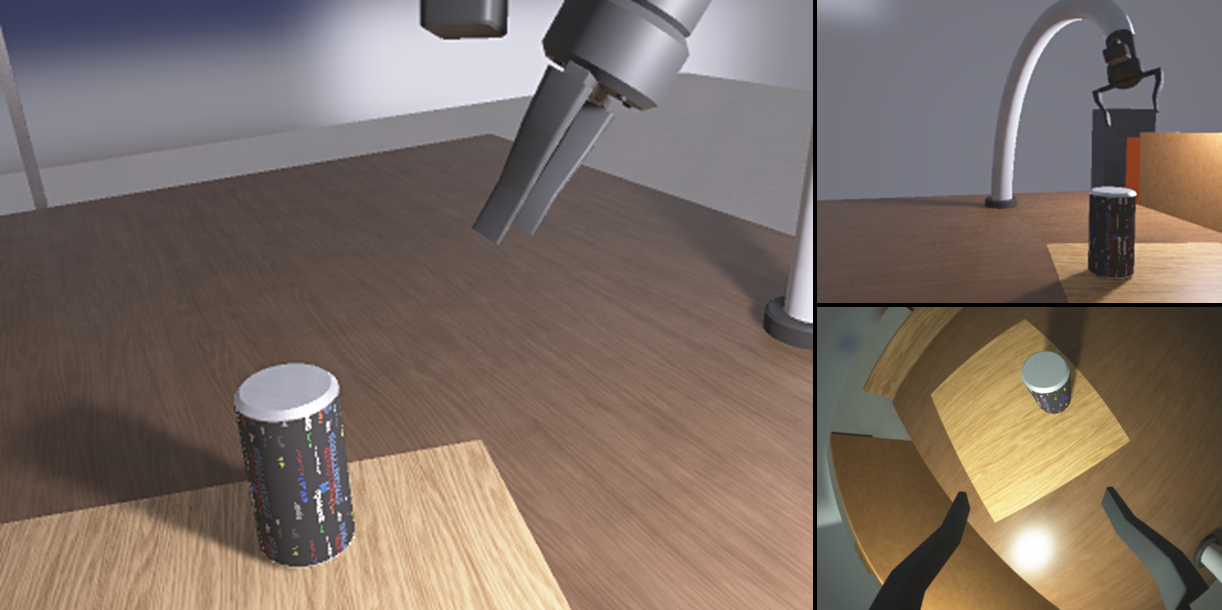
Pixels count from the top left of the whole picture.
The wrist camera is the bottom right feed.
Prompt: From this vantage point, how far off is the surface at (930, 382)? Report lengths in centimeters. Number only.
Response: 41.7

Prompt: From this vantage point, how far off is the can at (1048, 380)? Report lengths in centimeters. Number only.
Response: 20.0

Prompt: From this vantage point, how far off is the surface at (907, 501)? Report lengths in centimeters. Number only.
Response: 46.8

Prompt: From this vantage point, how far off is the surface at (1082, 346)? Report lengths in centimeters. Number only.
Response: 29.7

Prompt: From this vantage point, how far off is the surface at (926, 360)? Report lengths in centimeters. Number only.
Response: 42.7

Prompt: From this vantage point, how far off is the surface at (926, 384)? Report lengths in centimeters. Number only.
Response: 42.1

